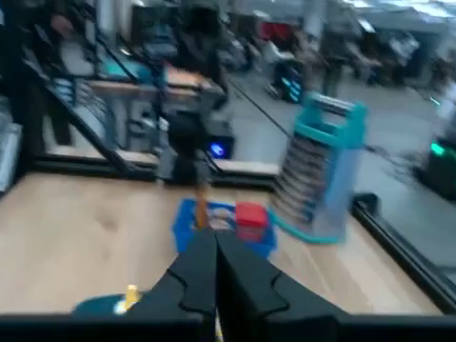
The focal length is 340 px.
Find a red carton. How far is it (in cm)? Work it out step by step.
Position in the image: (250, 210)
Opposite edges: (236, 222), (268, 222)
Apparent span = 268 - 236 = 32 px
Actual span: about 4.5 cm
Distance = focal length * actual span / apparent span = 340 * 4.5 / 32 = 47.8 cm
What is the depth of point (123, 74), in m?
2.19
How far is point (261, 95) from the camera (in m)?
5.45
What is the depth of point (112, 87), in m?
1.90
